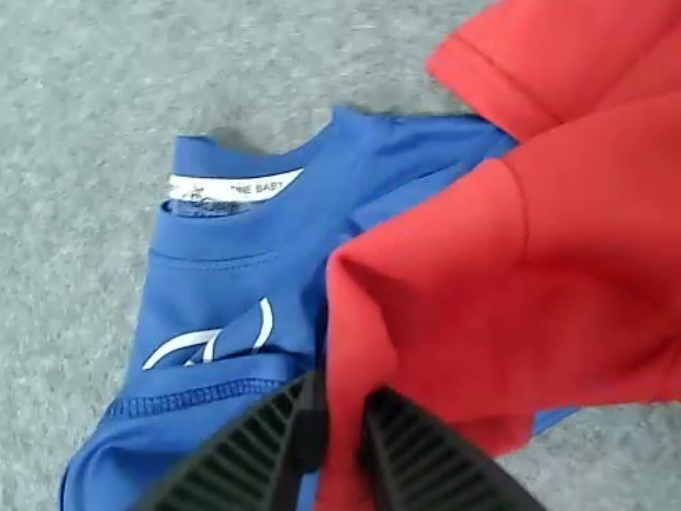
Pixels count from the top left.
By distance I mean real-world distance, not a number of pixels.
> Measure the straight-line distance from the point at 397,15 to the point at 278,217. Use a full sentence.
The direct distance between the point at 397,15 and the point at 278,217 works out to 102 millimetres.
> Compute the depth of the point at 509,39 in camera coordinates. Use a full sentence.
The point at 509,39 lies at roughly 239 millimetres from the camera.
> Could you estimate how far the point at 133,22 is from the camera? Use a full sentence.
From where the picture was taken, the point at 133,22 is about 334 millimetres away.
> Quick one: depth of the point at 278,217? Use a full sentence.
In this image, the depth of the point at 278,217 is roughly 268 millimetres.
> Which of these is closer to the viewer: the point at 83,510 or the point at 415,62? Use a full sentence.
Of the point at 415,62 and the point at 83,510, the one nearer the lens is the point at 83,510.
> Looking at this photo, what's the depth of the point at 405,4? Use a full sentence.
Looking through the camera, the point at 405,4 is about 275 millimetres away.
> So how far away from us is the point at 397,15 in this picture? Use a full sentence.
The camera is separated from the point at 397,15 by 276 millimetres.
